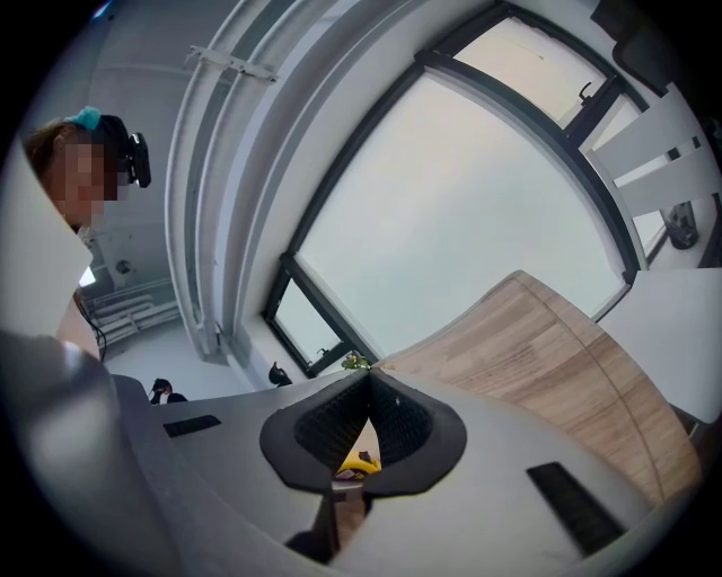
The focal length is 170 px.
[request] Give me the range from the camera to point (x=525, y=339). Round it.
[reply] 23 centimeters
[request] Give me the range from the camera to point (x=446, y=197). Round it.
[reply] 75 centimeters
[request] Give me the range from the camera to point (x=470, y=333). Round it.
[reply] 40 centimeters
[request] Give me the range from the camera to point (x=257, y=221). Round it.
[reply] 96 centimeters
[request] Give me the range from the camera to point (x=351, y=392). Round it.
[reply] 9 centimeters
